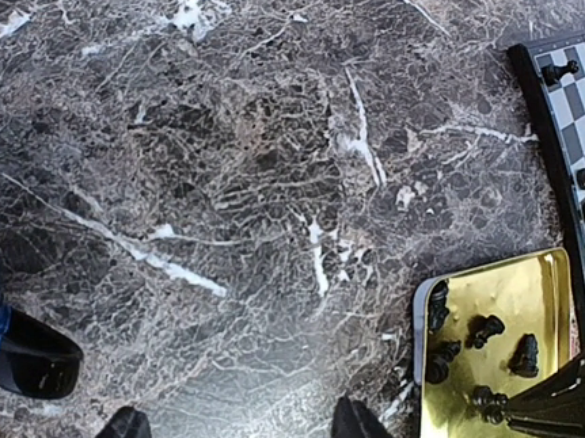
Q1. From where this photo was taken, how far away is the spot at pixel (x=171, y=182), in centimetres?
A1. about 21.0 centimetres

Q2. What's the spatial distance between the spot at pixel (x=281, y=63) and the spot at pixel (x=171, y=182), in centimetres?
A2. about 9.0 centimetres

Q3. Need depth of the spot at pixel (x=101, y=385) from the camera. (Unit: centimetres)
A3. about 18.9 centimetres

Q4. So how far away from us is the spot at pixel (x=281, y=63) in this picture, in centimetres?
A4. about 24.2 centimetres

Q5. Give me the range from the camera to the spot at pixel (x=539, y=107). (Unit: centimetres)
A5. about 34.2 centimetres

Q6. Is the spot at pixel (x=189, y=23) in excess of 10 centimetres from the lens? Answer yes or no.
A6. yes

